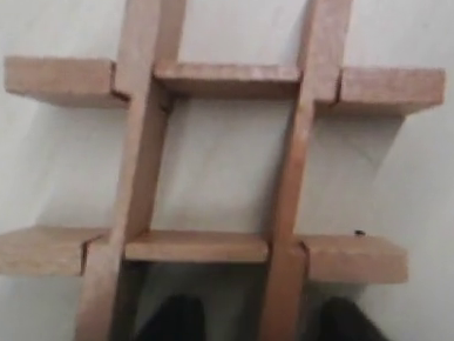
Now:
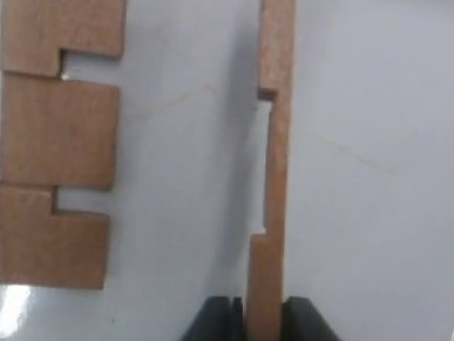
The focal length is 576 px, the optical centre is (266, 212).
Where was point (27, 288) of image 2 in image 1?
out of view
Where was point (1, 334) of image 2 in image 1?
out of view
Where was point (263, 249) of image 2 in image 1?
moved
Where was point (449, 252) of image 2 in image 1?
out of view
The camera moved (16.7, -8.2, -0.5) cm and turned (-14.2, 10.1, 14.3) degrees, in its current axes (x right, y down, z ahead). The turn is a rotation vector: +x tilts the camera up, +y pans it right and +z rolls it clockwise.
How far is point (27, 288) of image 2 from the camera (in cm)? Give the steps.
In image 1: out of view, so can't triangulate
Depth by eye: about 14.5 cm
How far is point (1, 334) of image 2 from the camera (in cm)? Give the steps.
In image 1: out of view, so can't triangulate
Depth by eye: about 14.7 cm
